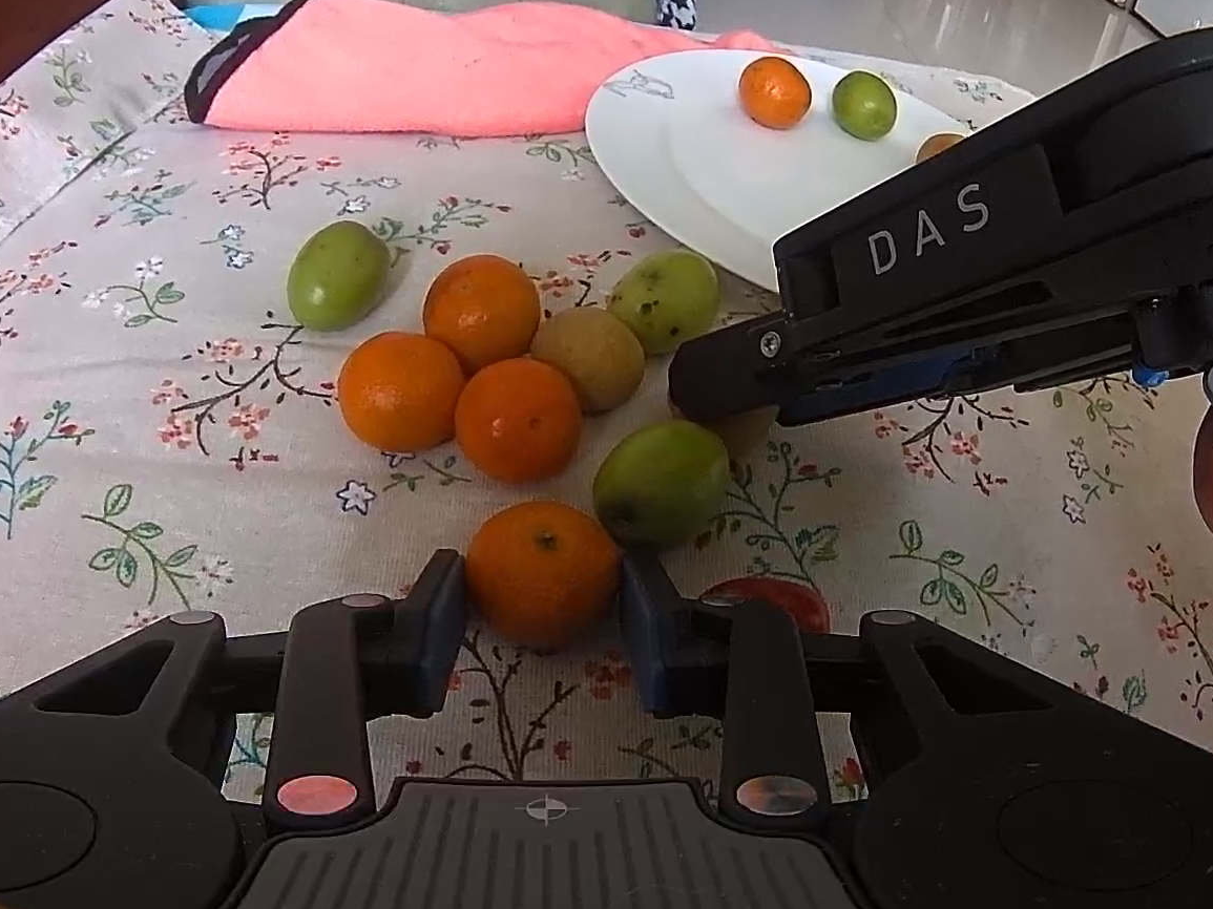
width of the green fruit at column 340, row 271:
3 cm
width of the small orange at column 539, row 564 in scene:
3 cm
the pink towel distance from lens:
31 cm
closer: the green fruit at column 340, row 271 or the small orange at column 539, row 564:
the small orange
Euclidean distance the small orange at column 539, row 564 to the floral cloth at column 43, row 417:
16 cm
